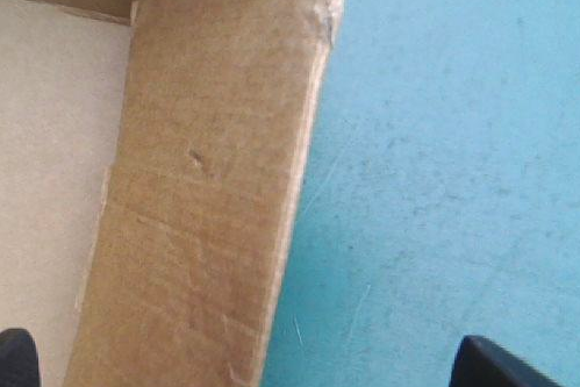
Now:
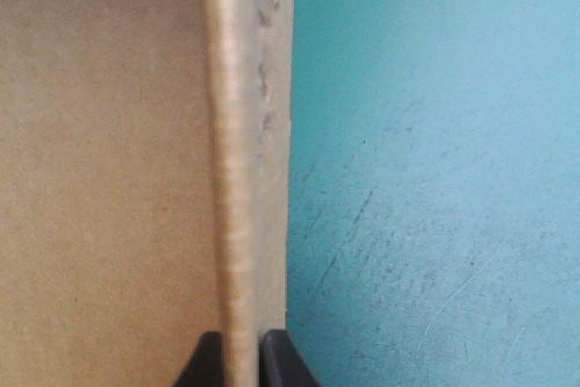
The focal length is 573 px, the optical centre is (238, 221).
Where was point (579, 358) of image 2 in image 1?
[445, 317]
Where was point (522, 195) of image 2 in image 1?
[357, 84]
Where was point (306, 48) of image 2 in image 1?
out of view
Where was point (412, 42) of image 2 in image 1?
out of view
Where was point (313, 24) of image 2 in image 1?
out of view
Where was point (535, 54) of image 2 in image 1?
out of view
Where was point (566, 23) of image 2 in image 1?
out of view
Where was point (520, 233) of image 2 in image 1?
[357, 145]
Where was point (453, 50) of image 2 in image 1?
out of view
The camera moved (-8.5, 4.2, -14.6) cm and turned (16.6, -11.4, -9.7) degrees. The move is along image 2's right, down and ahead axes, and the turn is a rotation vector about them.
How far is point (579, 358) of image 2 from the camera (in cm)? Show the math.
Match in image 1: (445, 317)
Lens distortion: small
With the camera's turn undone = (445, 317) rotated by (-16.6, 11.4, 9.7) degrees = (580, 577)
Shift in y = 577 − 358 = 219 px
Pixels from centre = 577 − 221 = 356 px
Depth = (focal length × move down − pixels from centre × move ahead) / shift = (573 × 4.2 − 356 × (-14.6)) / 219 = (2406.6 − (-5197.6)) / 219 = 7604.2 / 219 = 34.7 cm
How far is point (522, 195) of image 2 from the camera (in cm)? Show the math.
Match in image 1: (357, 84)
Lens distortion: small
With the camera's turn undone = (357, 84) rotated by (-16.6, 11.4, 9.7) degrees = (487, 282)
Shift in y = 282 − 195 = 87 px
Pixels from centre = 282 − 221 = 61 px
Depth = (focal length × move down − pixels from centre × move ahead) / shift = (573 × 4.2 − 61 × (-14.6)) / 87 = (2406.6 − (-890.6)) / 87 = 3297.2 / 87 = 37.9 cm
